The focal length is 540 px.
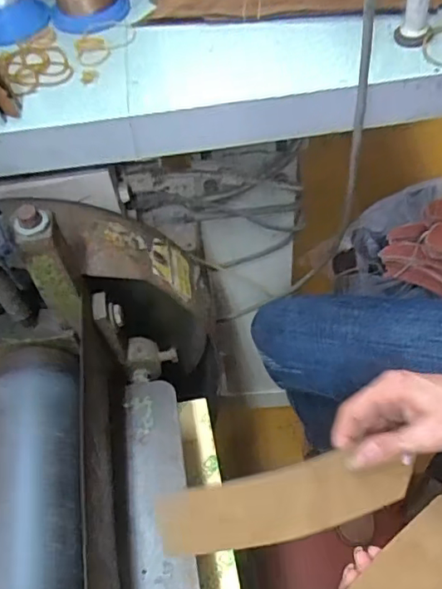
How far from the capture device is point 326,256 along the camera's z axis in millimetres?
1158

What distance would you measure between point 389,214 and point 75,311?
0.85 meters

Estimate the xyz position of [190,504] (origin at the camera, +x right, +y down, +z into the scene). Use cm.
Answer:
(-2.1, 14.7, 35.4)

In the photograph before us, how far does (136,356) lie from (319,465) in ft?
0.68

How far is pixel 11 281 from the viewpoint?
0.42 meters

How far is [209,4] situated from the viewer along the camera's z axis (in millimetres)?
542

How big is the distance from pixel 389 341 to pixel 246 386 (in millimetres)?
481

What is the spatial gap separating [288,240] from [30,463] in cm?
45.9

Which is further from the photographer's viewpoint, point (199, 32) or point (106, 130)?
point (199, 32)

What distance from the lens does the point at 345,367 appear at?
1.900ft

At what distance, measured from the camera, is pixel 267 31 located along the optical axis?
1.759 feet

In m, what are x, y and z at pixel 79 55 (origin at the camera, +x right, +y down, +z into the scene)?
(-0.118, -0.187, 0.519)

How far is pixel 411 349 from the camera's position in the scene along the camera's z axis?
535 millimetres

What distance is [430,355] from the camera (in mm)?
520

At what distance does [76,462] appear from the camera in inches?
15.39

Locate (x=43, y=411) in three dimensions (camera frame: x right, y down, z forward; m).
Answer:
(-0.136, 0.093, 0.408)

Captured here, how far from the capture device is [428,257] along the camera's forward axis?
3.145 ft

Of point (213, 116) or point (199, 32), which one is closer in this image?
point (213, 116)

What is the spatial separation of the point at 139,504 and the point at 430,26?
1.483ft

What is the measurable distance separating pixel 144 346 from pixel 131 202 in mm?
150
